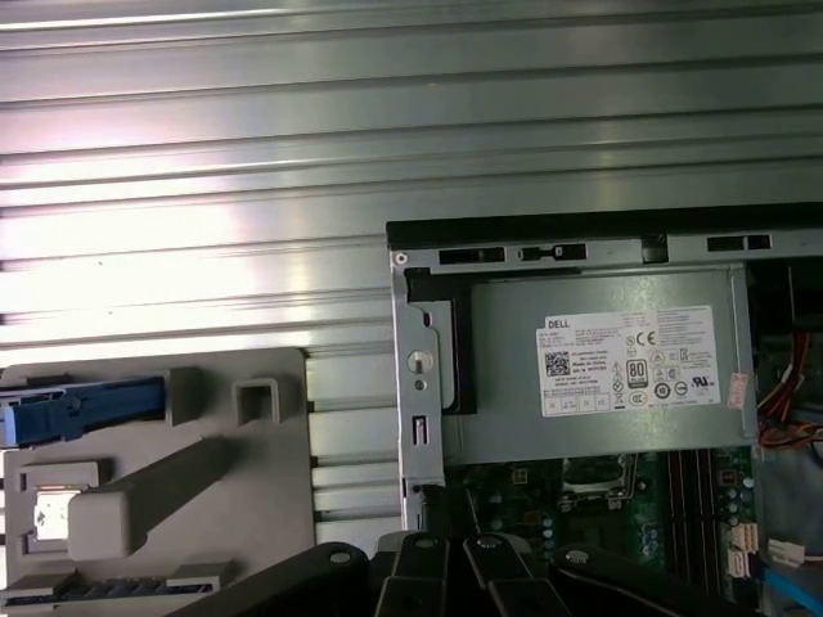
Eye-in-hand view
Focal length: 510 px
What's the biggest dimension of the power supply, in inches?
4.7 inches.
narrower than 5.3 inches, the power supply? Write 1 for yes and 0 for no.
1
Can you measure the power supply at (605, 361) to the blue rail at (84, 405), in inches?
9.7 inches.
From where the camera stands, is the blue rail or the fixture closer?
The blue rail.
